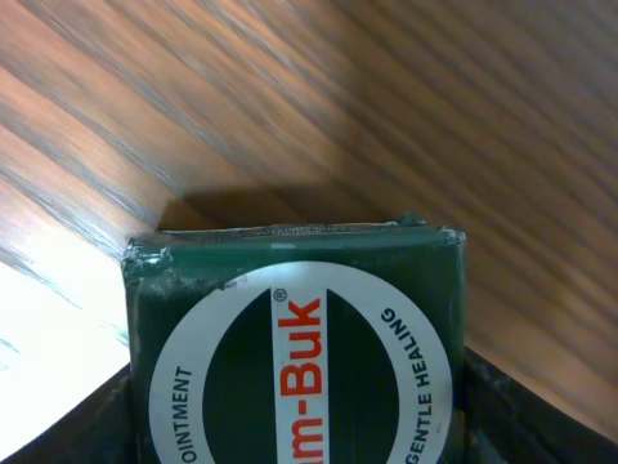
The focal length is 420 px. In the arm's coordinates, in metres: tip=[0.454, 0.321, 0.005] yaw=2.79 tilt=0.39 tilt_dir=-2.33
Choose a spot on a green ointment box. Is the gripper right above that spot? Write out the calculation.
Green ointment box: at (296, 334)
Spot straight below the gripper: (283, 383)
Offset right in the image ≈ -0.001 m
Offset up in the image ≈ 0.019 m
Image right, in the arm's axes = (cos(yaw), sin(yaw)) = (cos(2.79), sin(2.79)) = (-0.939, 0.344)
Image up, in the arm's axes = (-sin(yaw), cos(yaw)) = (-0.344, -0.939)
Move = offset right × image right + offset up × image up = -0.001 × (-0.939, 0.344) + 0.019 × (-0.344, -0.939) = (-0.006, -0.018) m
Goal = tip + move = (0.454, 0.321) + (-0.006, -0.018) = (0.448, 0.303) m
Length of the move = √((-0.006)² + (-0.018)²) = 0.019 m
Lined up (within 0.02 m)? 0.019 < 0.02, so yes
